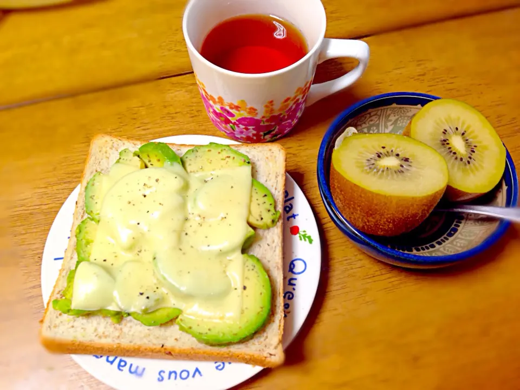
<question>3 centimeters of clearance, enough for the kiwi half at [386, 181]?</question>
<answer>no</answer>
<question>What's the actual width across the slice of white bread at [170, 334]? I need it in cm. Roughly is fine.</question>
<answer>Just about 13 centimeters.</answer>
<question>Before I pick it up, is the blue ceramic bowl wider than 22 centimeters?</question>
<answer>no</answer>
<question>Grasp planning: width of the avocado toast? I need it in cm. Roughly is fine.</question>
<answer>Around 15 centimeters, I'd say.</answer>
